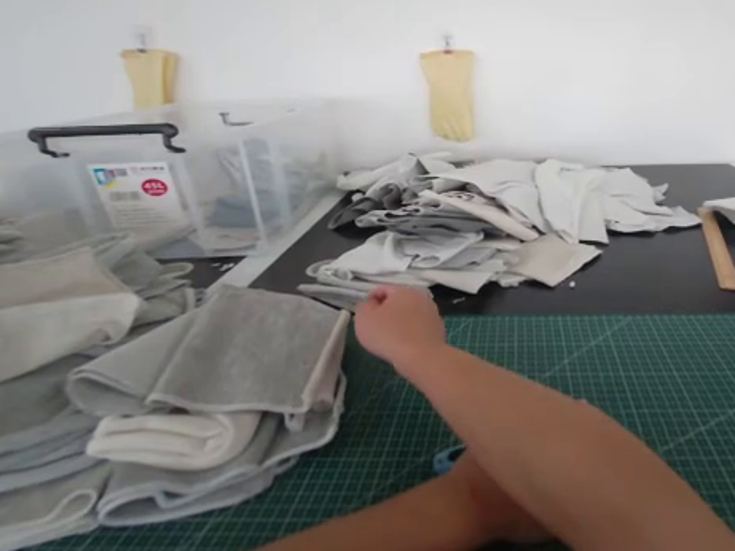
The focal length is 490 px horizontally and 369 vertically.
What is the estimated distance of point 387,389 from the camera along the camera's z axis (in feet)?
1.763

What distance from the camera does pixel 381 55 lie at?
110.0 cm

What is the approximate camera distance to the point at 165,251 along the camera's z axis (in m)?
0.998

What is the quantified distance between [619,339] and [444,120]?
0.924 metres

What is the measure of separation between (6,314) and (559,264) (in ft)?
1.920

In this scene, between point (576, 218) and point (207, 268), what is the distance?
0.610 meters

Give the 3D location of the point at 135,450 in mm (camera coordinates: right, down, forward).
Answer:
(-157, 156, 492)

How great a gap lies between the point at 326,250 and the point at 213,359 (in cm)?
48.6

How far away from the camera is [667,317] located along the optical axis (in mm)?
556

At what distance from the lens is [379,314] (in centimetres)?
48.4

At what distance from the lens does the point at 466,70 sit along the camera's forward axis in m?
1.100

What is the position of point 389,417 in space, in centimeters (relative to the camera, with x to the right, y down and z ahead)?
(2.7, 15.6, 50.7)

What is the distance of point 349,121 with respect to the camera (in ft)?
4.005

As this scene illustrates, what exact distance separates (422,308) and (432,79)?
0.948m

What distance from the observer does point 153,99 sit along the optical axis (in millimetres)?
1394

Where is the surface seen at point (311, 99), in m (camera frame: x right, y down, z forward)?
(-0.153, -0.568, 1.196)

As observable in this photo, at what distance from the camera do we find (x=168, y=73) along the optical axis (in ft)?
4.349
